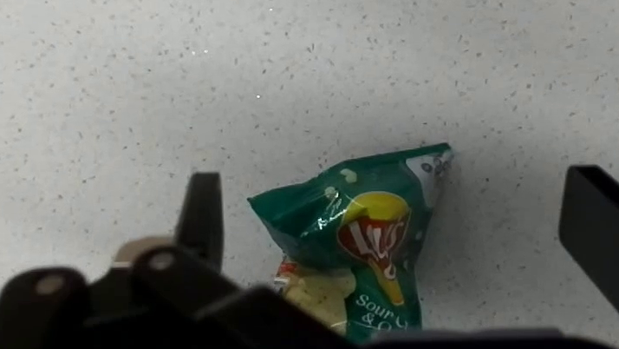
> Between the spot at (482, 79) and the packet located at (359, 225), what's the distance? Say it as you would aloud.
Twelve centimetres.
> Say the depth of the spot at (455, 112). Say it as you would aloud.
Thirty-eight centimetres.
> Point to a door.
Not in this picture.
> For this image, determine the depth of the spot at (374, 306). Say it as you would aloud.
Thirty-five centimetres.
